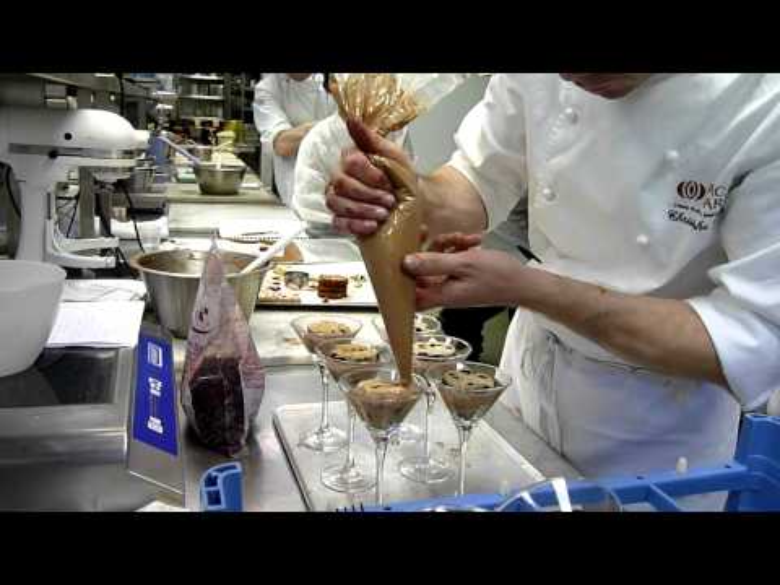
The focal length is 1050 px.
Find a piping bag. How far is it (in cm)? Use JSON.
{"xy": [408, 213], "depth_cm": 131.6}
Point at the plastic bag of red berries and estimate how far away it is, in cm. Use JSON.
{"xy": [220, 366], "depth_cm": 141.6}
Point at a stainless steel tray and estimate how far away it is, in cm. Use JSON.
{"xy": [397, 489], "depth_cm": 140.0}
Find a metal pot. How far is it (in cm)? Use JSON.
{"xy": [186, 283], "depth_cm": 175.9}
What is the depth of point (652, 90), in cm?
150.9
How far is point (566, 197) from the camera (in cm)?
163.9
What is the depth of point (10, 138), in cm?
173.7
